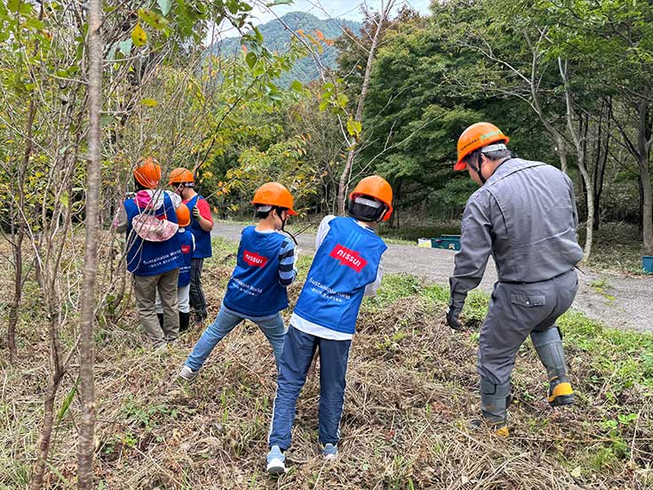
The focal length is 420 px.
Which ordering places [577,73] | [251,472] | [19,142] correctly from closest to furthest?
1. [251,472]
2. [19,142]
3. [577,73]

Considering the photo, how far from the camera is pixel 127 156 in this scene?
3158 mm

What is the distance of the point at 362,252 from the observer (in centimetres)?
248

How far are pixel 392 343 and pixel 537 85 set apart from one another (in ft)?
35.6

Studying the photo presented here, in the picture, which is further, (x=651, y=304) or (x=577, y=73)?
(x=577, y=73)

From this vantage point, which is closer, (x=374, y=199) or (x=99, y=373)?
(x=374, y=199)

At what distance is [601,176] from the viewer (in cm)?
1769

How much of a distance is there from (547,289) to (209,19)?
2.30 m

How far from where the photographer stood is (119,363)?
3.34 metres

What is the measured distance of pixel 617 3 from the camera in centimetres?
766

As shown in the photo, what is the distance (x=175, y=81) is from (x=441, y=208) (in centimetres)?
2043

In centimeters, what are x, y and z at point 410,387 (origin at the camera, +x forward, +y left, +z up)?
(320, -64, -108)

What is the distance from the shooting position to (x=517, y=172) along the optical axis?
258cm

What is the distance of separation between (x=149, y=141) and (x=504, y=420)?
3.13 meters

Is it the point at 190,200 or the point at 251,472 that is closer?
the point at 251,472

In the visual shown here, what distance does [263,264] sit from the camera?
2.85 m

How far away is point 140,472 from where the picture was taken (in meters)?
2.18

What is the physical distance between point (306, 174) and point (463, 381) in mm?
3787

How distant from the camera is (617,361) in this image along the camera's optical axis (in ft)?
11.7

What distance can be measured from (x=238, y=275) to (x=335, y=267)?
0.81 m

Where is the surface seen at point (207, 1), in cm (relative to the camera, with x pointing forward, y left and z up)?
(159, 45, 92)

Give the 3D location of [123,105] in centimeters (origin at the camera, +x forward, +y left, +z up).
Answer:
(268, 129, 89)

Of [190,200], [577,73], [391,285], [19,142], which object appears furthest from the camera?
[577,73]
